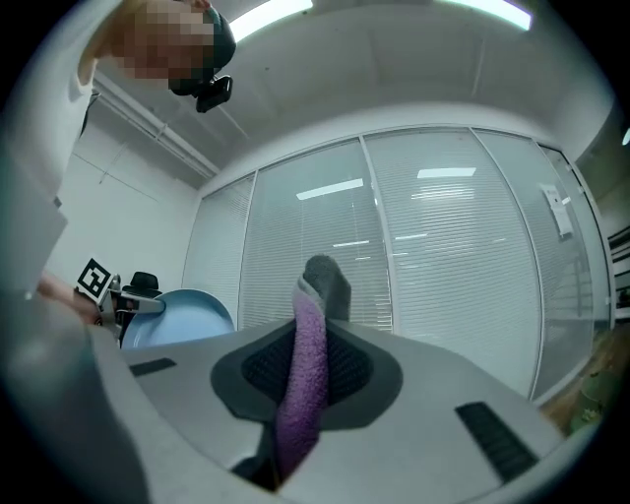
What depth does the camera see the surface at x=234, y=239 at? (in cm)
about 121.7 cm
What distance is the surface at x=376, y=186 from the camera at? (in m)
about 0.886 m
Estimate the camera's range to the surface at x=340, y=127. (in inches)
about 45.8 in
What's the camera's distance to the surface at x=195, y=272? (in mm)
about 1330 mm
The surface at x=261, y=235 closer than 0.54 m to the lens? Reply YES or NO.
NO
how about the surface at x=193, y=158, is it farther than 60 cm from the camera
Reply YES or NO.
YES
